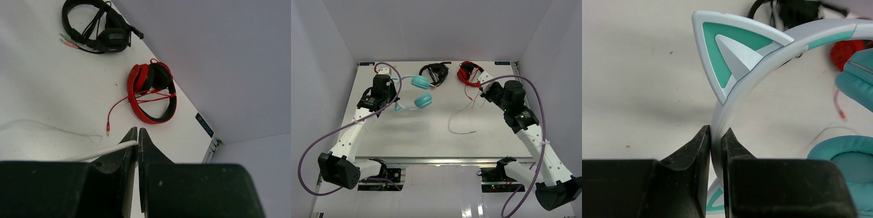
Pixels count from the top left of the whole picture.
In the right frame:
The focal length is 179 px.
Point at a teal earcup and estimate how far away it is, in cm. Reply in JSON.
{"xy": [850, 159], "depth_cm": 17.4}
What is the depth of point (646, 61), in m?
0.373
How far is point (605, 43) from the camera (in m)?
0.354
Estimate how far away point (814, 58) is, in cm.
49.5
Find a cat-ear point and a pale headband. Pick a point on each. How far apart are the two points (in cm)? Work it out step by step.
Cat-ear point: at (732, 54), depth ~ 9.8 cm
Pale headband: at (741, 100), depth ~ 11.0 cm
Offset across the image ~ 2.5 cm
Depth offset = 11.0 - 9.8 = 1.2 cm
Total distance = sqrt(offset across the image**2 + depth offset**2) = sqrt(2.5**2 + 1.2**2) = 2.8 cm
